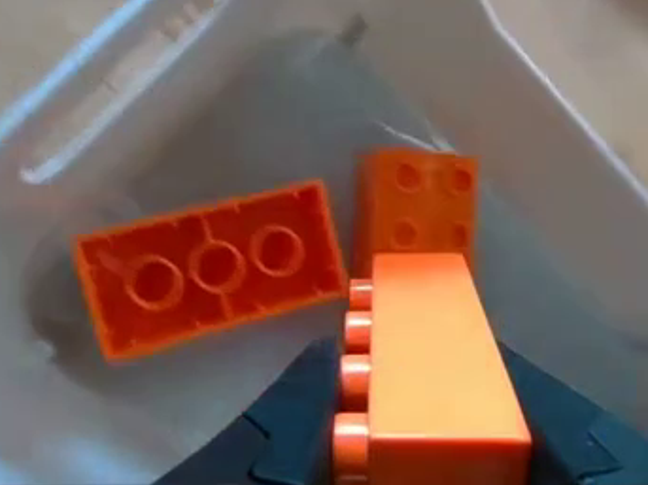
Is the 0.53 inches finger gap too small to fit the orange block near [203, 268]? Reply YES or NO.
YES
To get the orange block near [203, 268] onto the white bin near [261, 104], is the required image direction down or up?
Up
